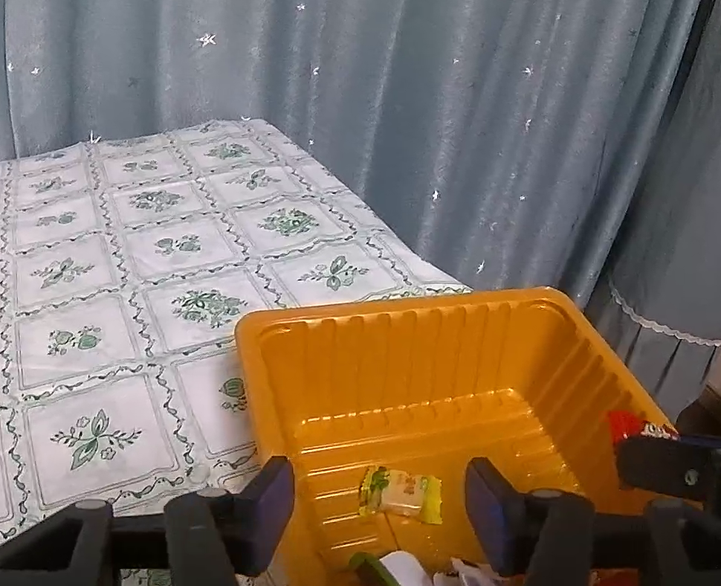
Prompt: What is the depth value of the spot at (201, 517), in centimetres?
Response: 8.8

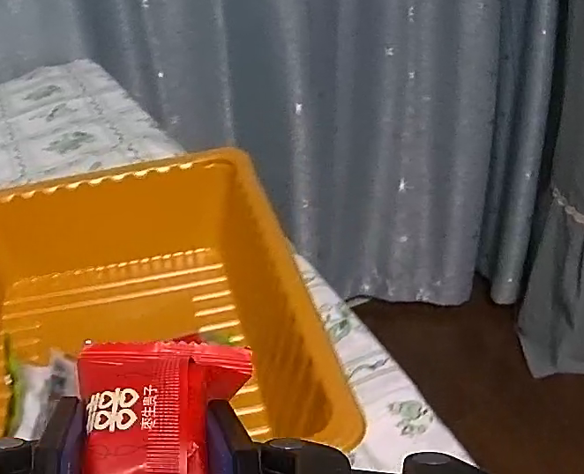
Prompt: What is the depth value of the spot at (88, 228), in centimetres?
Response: 44.8

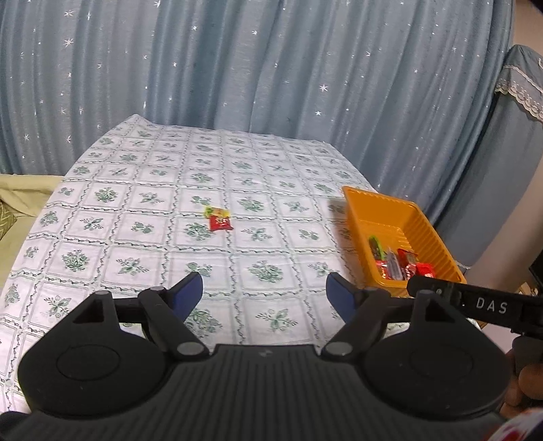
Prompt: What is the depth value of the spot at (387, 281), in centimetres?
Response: 32.4

